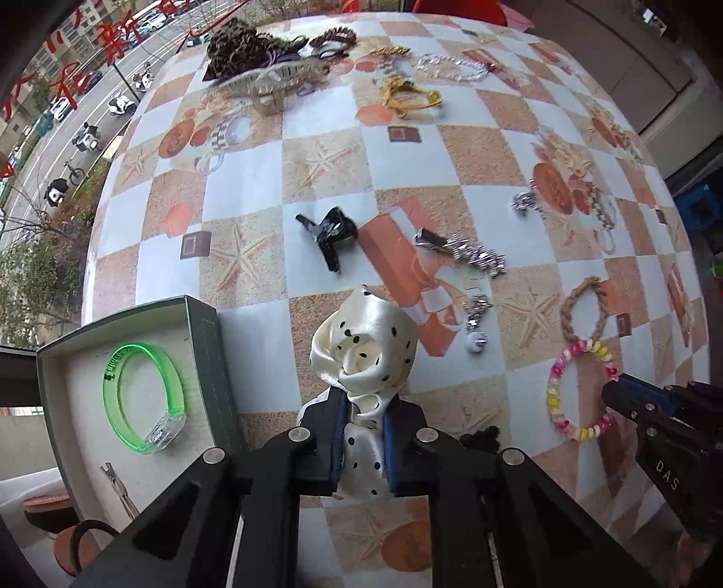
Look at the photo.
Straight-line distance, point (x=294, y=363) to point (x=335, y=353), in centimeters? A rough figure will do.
roughly 7 centimeters
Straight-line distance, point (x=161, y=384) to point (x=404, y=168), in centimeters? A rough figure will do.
roughly 23 centimeters
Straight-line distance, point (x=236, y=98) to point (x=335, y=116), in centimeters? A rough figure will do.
roughly 12 centimeters
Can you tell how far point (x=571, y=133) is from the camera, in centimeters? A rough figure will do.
roughly 20 centimeters
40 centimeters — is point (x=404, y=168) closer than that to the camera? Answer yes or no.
yes
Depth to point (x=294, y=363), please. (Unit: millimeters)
roughly 158 millimeters
